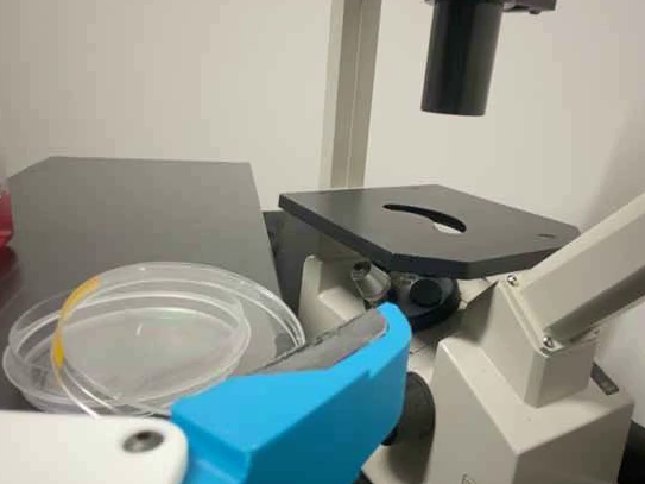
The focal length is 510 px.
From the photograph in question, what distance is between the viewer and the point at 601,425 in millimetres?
318

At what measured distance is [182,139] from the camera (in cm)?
89.8

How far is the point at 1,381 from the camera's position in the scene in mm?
211

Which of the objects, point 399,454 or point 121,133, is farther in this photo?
point 121,133

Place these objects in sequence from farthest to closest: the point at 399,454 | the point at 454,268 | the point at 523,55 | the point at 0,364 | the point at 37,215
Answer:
the point at 523,55, the point at 37,215, the point at 399,454, the point at 454,268, the point at 0,364

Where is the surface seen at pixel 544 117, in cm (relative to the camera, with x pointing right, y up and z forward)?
(24.5, 13.7, 57.1)

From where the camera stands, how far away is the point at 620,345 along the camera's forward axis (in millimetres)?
472

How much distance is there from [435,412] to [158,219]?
262 millimetres

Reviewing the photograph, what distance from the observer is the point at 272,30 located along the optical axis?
33.34 inches

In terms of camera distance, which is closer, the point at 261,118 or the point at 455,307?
the point at 455,307

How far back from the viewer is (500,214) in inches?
16.33

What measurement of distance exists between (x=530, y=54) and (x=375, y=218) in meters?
0.332

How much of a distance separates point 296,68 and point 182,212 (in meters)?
0.495

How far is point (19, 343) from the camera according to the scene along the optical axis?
0.229 metres

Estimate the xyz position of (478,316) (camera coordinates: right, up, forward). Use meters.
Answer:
(0.100, -0.048, 0.330)

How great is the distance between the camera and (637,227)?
0.249 metres

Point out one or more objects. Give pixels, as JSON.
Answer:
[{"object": "lid", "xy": [150, 341]}]

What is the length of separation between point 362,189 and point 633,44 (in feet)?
0.920
